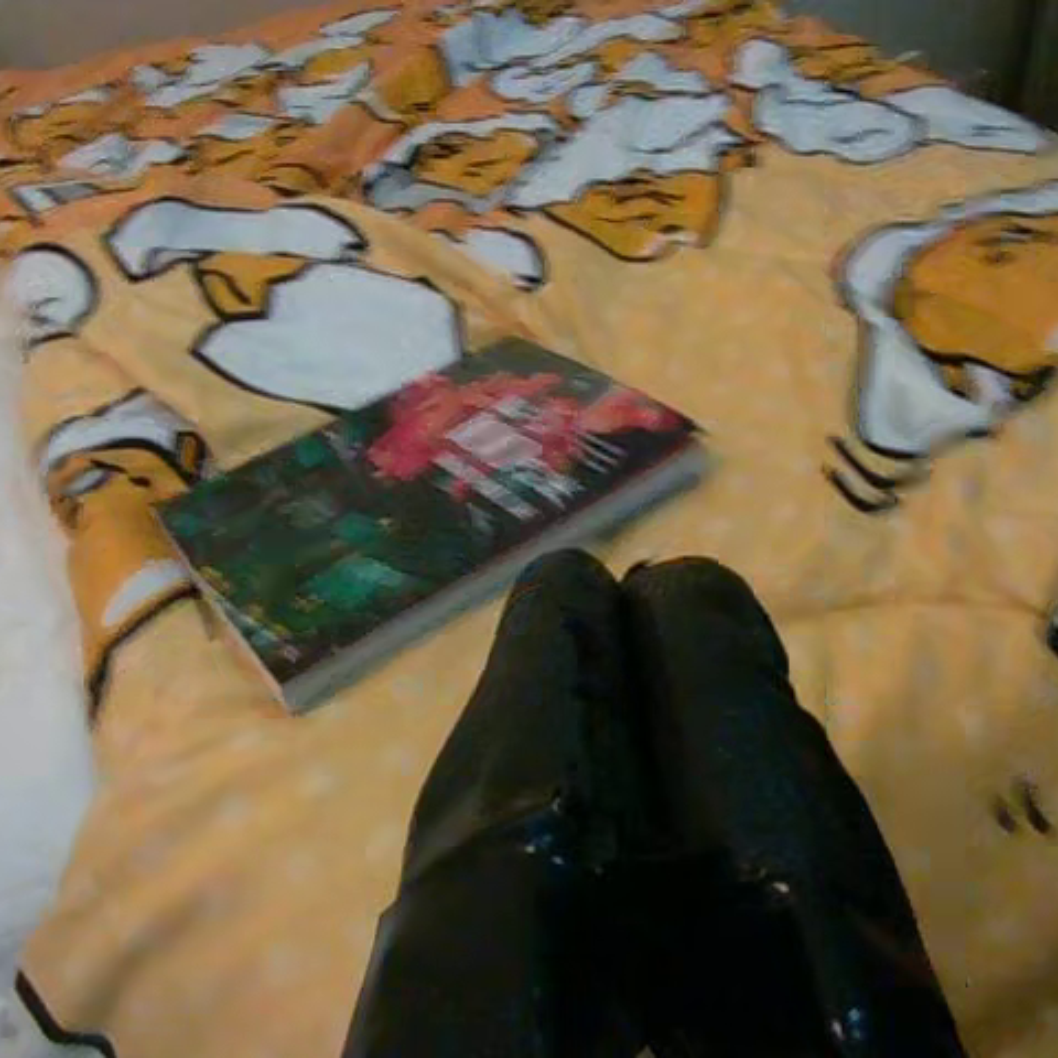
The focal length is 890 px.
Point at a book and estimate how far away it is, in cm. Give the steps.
Pixel: (424, 497)
Endpoints: (224, 611), (615, 381)
Size in pixels = sqrt((615 - 224)^2 + (611 - 381)^2) = 454 px
True size: about 18.9 cm
Distance from the camera = focal length * true size / size in pixels = 890 * 18.9 / 454 = 37.1 cm
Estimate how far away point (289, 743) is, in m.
0.292
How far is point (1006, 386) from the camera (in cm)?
37.8
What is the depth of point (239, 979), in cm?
26.4
